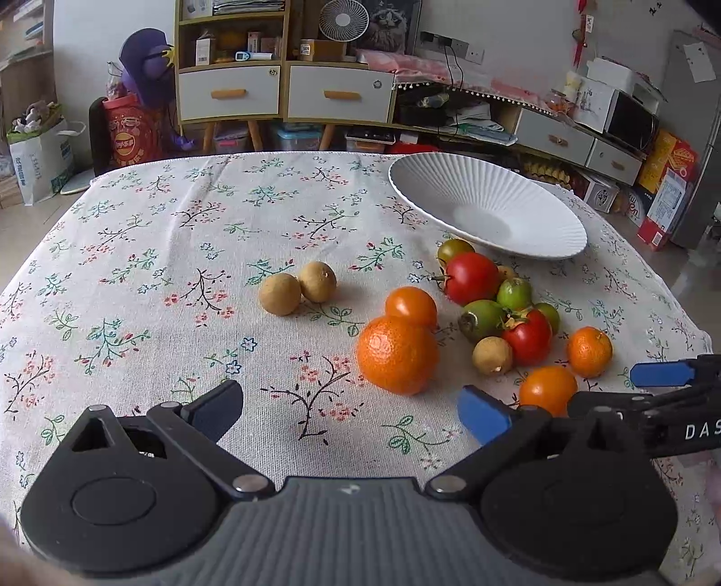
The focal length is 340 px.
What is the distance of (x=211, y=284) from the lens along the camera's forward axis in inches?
8.77

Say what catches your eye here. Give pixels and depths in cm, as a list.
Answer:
- large orange [396, 354]: 15.5 cm
- smaller orange tomato [410, 306]: 19.1 cm
- cabinets [289, 86]: 94.5 cm
- floral tablecloth [189, 253]: 24.5 cm

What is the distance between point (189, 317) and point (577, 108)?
189.5 centimetres

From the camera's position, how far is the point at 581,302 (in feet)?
0.84

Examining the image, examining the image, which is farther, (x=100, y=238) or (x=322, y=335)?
(x=100, y=238)

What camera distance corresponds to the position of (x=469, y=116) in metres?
1.12

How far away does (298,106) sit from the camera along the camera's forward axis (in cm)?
100.7

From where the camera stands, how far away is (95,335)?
0.579ft

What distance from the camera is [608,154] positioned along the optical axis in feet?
3.86

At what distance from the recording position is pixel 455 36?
1.04 meters

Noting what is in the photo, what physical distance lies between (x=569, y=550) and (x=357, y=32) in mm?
1361

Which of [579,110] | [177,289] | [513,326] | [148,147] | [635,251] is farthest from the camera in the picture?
[579,110]

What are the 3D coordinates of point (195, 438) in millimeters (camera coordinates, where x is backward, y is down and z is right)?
(-75, 33, -40)

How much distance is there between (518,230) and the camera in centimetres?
32.0

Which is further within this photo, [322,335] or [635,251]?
[635,251]

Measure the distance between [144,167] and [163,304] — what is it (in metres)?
0.29

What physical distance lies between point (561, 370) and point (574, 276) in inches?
6.79

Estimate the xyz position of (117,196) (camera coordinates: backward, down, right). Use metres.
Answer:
(-0.309, -0.132, -0.273)
